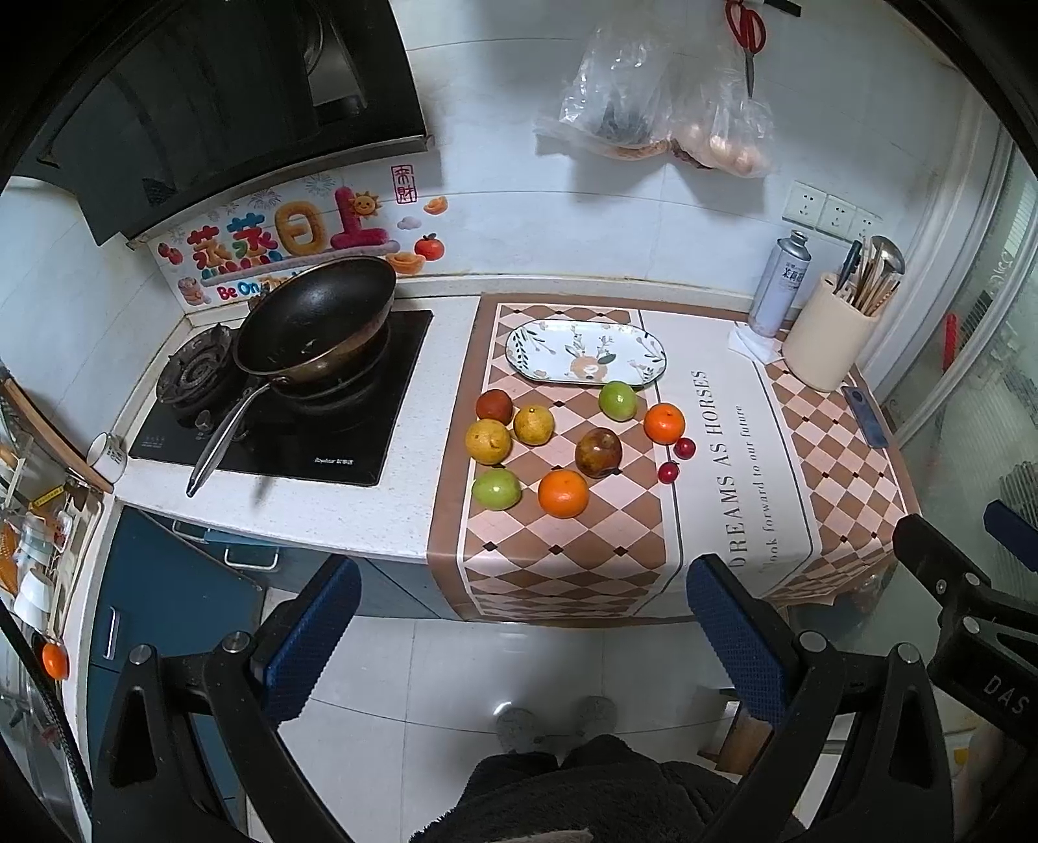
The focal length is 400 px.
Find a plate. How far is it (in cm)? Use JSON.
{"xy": [586, 352], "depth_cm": 69.5}
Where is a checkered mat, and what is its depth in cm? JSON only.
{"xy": [565, 552], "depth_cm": 49.4}
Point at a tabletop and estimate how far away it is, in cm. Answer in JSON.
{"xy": [364, 513], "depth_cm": 52.9}
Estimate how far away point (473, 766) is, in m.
0.881
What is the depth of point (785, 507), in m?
0.514
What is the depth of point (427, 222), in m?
0.685
